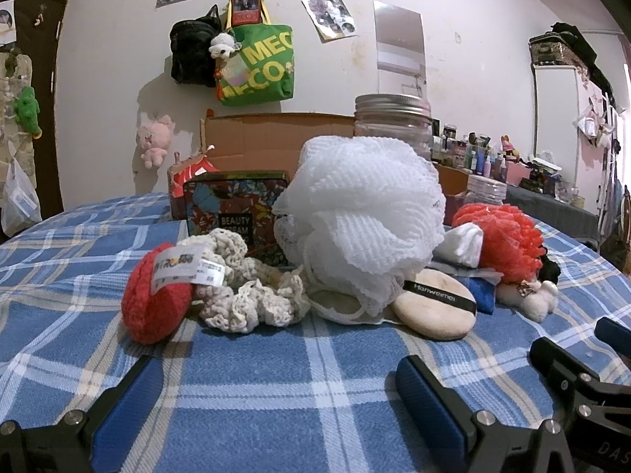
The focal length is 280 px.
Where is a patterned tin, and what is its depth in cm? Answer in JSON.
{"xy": [232, 207], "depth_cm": 17.5}
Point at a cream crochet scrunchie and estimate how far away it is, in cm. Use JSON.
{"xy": [251, 290], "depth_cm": 13.8}
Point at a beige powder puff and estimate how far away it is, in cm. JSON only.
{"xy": [435, 304], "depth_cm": 13.4}
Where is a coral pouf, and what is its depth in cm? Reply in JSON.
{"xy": [503, 239], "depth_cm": 13.9}
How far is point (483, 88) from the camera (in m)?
1.067
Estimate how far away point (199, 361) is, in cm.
11.7
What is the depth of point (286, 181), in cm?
16.5
